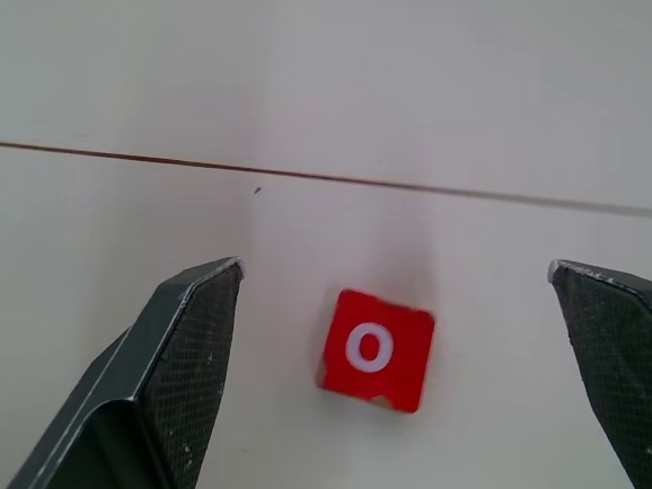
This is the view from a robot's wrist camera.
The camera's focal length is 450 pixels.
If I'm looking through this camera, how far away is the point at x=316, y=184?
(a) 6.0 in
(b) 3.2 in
a
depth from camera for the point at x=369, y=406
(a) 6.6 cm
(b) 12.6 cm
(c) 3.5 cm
b
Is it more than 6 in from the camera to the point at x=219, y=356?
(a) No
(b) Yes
a
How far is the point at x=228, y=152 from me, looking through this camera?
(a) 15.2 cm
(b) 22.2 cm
a
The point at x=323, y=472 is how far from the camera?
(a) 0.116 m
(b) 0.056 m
a
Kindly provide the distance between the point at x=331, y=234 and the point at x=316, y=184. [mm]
20 mm.
